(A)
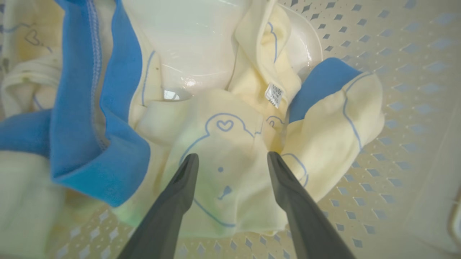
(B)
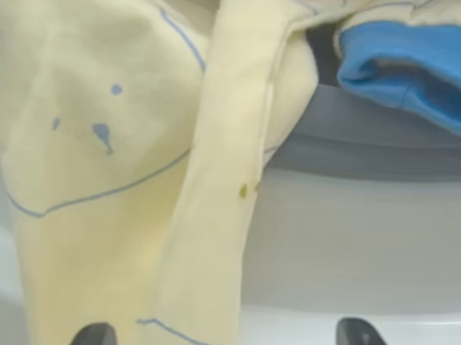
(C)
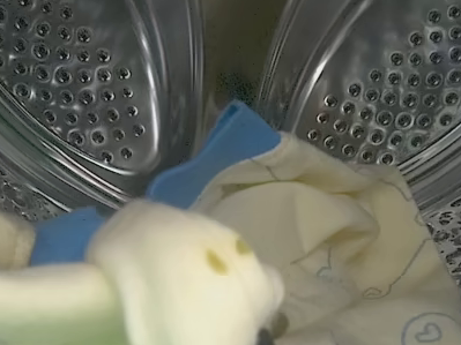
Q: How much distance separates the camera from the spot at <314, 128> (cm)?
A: 45
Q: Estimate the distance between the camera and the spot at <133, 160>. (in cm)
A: 46
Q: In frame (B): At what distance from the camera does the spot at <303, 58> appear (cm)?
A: 15
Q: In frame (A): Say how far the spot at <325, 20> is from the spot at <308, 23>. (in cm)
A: 2
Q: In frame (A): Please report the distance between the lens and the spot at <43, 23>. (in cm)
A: 13
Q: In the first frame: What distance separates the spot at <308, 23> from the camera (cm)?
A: 19
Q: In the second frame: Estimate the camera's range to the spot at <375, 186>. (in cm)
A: 16
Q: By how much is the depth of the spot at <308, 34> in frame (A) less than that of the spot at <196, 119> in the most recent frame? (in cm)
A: 24
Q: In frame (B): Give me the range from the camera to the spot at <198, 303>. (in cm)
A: 15
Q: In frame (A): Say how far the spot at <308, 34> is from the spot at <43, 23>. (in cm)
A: 24
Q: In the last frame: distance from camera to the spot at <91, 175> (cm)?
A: 47
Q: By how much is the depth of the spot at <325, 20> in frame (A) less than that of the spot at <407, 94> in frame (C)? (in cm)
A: 25
